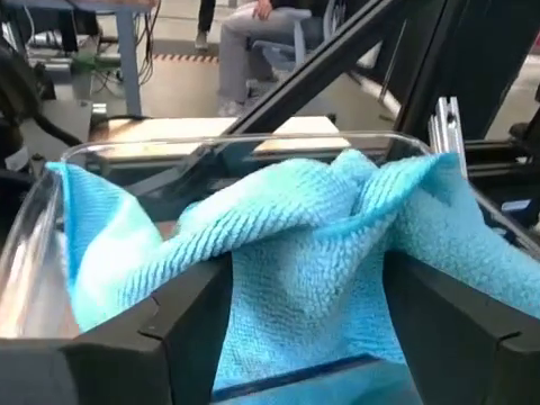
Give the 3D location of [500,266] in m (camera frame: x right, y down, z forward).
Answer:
(0.063, 0.017, 0.097)

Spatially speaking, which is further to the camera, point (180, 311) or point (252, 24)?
point (252, 24)

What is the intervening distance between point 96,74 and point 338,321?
231.7 centimetres

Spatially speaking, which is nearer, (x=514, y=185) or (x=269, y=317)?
(x=269, y=317)

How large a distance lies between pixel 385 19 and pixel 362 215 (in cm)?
22.6

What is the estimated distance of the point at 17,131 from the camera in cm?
26.0

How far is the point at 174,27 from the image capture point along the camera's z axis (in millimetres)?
2586

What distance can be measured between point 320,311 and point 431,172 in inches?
1.90

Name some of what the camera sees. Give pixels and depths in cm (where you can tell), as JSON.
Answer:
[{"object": "clear tub", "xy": [255, 147]}, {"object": "blue towel", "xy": [299, 248], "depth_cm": 9.4}]

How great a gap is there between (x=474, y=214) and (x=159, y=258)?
8.8 cm

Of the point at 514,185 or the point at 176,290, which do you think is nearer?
the point at 176,290

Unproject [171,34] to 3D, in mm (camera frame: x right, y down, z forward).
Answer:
(-698, -1195, 2604)

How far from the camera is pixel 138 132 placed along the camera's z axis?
416mm

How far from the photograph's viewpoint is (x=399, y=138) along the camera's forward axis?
275mm

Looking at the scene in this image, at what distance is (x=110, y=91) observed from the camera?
203.3cm

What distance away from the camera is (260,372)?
0.365 ft

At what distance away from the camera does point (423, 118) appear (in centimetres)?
32.6

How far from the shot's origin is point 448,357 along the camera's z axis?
72 millimetres
